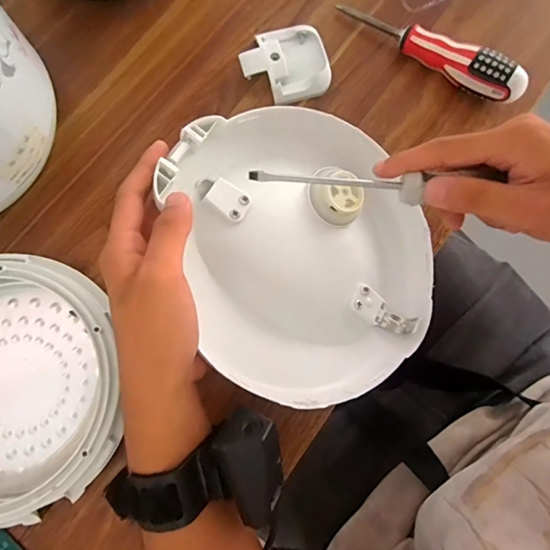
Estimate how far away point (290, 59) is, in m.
0.376
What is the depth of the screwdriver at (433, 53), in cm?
37.7
